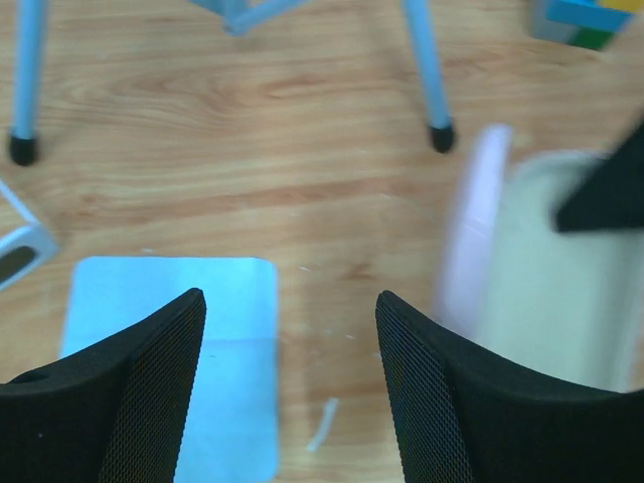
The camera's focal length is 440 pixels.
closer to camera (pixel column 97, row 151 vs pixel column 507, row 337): Pixel column 507, row 337.
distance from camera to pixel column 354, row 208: 32 cm.
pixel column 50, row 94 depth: 32 cm.
